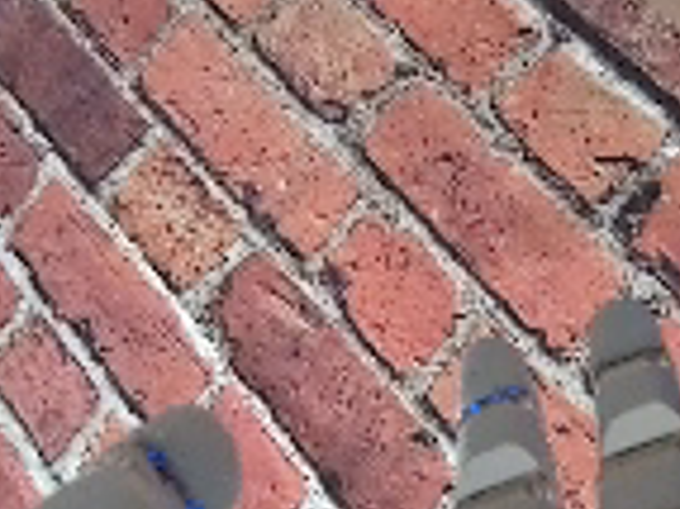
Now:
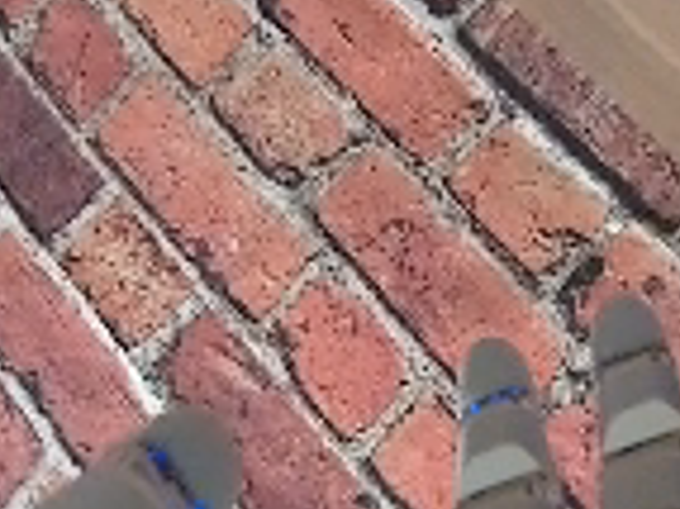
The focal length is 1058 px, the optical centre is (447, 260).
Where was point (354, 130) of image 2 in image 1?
[400, 63]
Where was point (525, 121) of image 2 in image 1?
[576, 45]
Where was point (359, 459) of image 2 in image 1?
[415, 396]
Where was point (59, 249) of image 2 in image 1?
[107, 197]
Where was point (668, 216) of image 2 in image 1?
out of view
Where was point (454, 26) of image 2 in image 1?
out of view
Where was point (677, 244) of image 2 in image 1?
out of view
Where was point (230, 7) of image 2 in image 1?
out of view
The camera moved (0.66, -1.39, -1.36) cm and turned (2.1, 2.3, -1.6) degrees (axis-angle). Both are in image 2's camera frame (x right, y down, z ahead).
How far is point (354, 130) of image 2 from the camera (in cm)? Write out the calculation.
Same point in image 1: (400, 63)
Lens distortion: small, but non-square pixels can throw off triangulation
Depth ≈ 66.6 cm
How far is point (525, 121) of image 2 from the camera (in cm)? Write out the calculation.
Same point in image 1: (576, 45)
Lens distortion: small, but non-square pixels can throw off triangulation
Depth ≈ 63.7 cm
